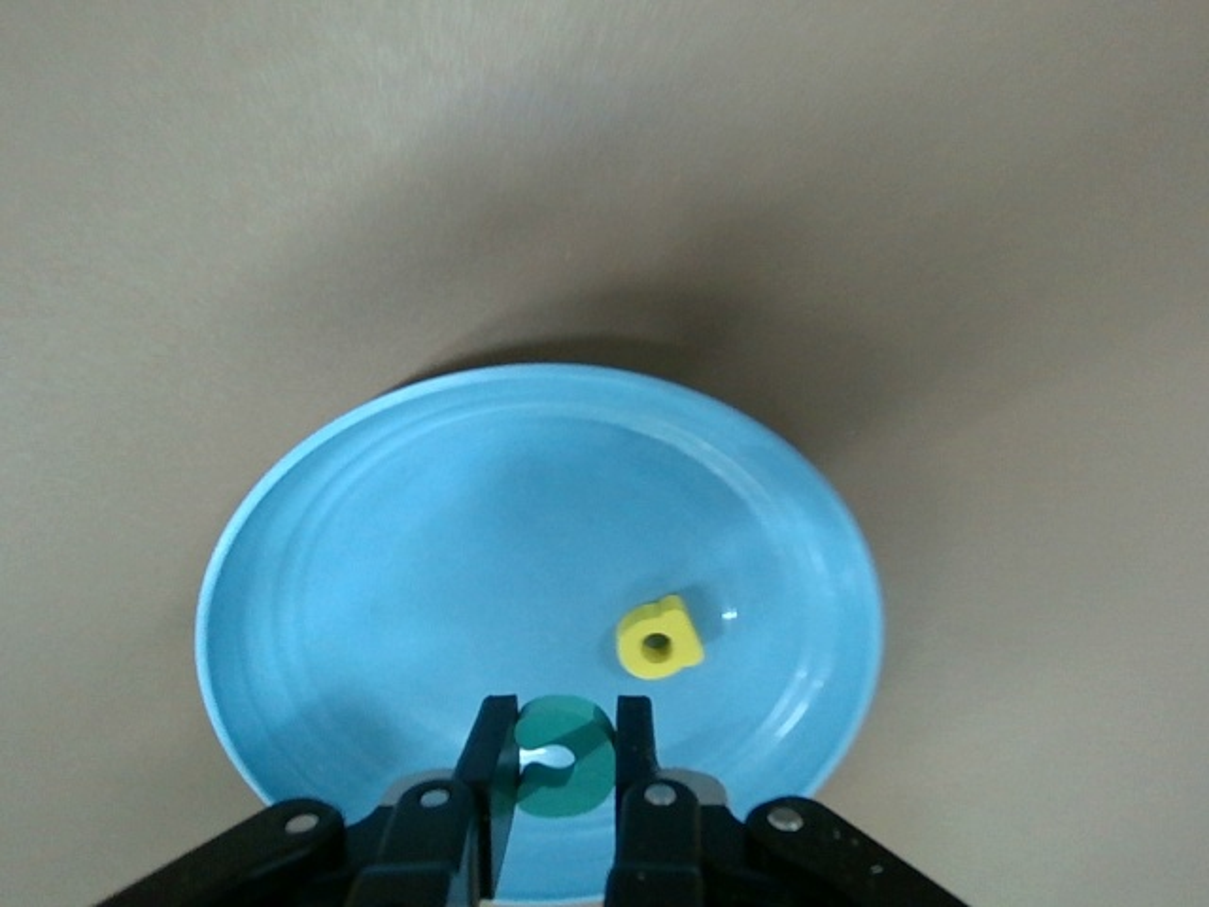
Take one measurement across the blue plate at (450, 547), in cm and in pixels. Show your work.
Actual size ≈ 18.6 cm
Edge pixels: (200, 595), (876, 585)
Size in the image = √((876 - 200)² + (595 - 585)²) = 676 px
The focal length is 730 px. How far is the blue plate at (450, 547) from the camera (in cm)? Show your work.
Depth = focal length × actual size / size in the image = 730 × 18.6 / 676 = 20.1 cm
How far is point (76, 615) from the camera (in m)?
0.223
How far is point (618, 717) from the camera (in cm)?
14.9
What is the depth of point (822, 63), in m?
0.178
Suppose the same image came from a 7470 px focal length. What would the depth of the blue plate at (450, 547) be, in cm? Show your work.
Depth = focal length × actual size / size in the image = 7470 × 18.6 / 676 = 205.5 cm
